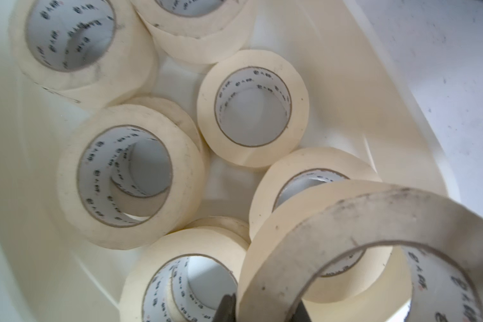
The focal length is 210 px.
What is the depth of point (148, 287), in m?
0.17
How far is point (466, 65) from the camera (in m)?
0.25
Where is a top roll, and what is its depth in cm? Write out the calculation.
Pixel: (200, 27)
Edges: (148, 29), (252, 29)
Size in the image = 252 - 148 = 104 px
Actual size ≈ 9.8 cm
Distance from the camera = focal length * actual size / size in the image = 210 * 9.8 / 104 = 19.8 cm
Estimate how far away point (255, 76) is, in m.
0.23
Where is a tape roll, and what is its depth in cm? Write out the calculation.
Pixel: (104, 136)
Edges: (78, 229), (179, 129)
Size in the image = sqrt((179 - 78)^2 + (229 - 129)^2) = 142 px
Actual size ≈ 11.1 cm
Distance from the camera = focal length * actual size / size in the image = 210 * 11.1 / 142 = 16.4 cm
